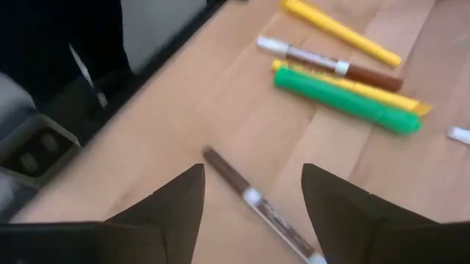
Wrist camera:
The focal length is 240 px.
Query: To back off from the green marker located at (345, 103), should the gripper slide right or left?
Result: Left
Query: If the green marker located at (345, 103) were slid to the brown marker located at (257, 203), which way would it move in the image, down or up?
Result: Down
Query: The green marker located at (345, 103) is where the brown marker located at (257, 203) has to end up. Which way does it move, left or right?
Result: Right
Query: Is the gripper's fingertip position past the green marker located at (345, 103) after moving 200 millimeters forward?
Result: Yes
